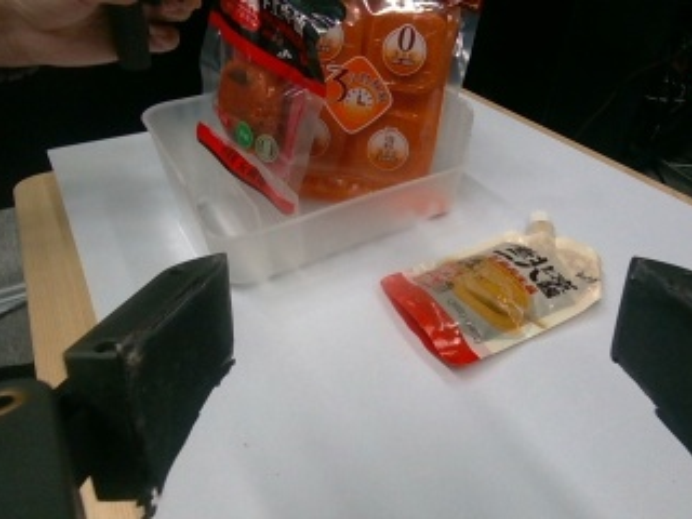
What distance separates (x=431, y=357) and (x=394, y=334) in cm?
3.0

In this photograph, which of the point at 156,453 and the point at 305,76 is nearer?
the point at 156,453

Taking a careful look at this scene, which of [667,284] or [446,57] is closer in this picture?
[667,284]

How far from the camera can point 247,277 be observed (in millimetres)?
338

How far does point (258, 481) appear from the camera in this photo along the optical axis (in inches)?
9.34

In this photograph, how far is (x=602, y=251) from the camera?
37.6 centimetres

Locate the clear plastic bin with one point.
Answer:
(329, 232)

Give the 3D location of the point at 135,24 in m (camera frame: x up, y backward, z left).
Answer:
(0.163, -0.333, 0.145)

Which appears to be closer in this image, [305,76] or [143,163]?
[305,76]

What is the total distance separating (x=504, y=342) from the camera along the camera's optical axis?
294mm

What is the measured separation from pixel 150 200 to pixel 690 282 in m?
0.434

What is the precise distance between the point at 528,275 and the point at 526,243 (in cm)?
5.1

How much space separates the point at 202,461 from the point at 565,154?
0.468 meters

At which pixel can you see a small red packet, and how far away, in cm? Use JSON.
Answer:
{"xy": [251, 120], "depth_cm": 31.7}

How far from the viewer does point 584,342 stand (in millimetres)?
301

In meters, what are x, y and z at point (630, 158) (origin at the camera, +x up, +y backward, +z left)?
(0.371, -1.659, -1.046)

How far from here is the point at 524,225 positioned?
403mm

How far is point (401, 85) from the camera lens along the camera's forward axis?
1.263 feet

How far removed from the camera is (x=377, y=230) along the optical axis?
37.8 centimetres
